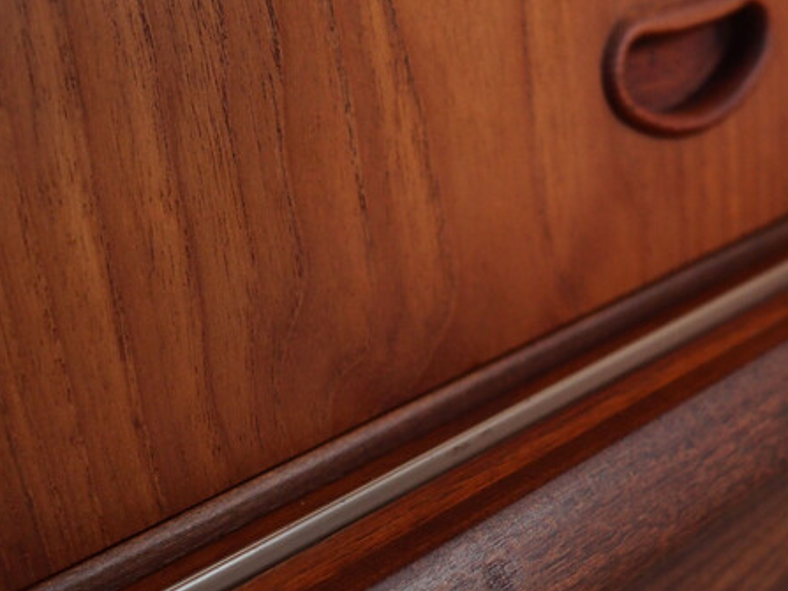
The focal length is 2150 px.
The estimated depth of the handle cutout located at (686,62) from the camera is 75.7 centimeters.
